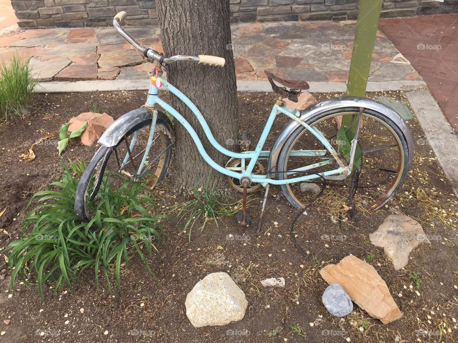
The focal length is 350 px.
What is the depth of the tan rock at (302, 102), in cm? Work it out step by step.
Edge pixels: (286, 106), (314, 97)
Actual size ≈ 28.1 cm
Apparent size = sqrt((314 - 286)^2 + (106 - 97)^2) = 29 px
Distance = focal length * actual size / apparent size = 350 * 28.1 / 29 = 339.1 cm
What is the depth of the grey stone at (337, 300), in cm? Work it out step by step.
Edge pixels: (327, 287), (348, 314)
Actual size ≈ 18.6 cm
Apparent size = sqrt((348 - 327)^2 + (314 - 287)^2) = 34 px
Distance = focal length * actual size / apparent size = 350 * 18.6 / 34 = 191.5 cm
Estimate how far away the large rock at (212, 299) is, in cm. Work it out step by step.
Edge pixels: (184, 303), (248, 303)
Actual size ≈ 34.4 cm
Apparent size = 248 - 184 = 64 px
Distance = focal length * actual size / apparent size = 350 * 34.4 / 64 = 188.1 cm
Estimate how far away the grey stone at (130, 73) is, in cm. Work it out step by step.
Edge pixels: (117, 75), (148, 76)
Actual size ≈ 36.9 cm
Apparent size = sqrt((148 - 117)^2 + (76 - 75)^2) = 31 px
Distance = focal length * actual size / apparent size = 350 * 36.9 / 31 = 416.6 cm
